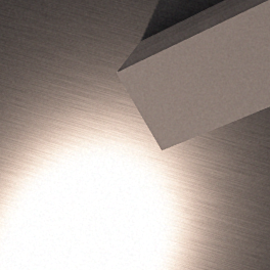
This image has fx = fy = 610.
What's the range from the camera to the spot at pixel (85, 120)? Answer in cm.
24 cm from the camera.
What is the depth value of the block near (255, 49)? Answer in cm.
Somewhere near 17 cm.
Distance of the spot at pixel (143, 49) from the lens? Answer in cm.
Estimated at 20 cm.
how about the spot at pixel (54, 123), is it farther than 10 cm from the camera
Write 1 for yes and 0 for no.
1
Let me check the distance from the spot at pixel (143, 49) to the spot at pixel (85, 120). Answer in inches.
My estimate is 2 in.
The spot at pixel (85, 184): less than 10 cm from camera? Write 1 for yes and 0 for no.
0
